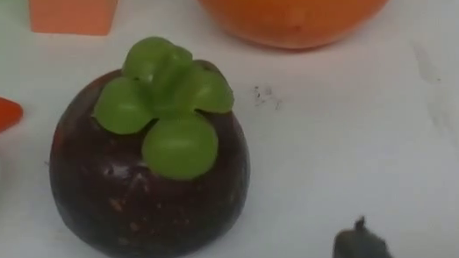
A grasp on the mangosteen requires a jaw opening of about 0.064 metres.
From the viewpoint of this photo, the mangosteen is 0.224 metres away.
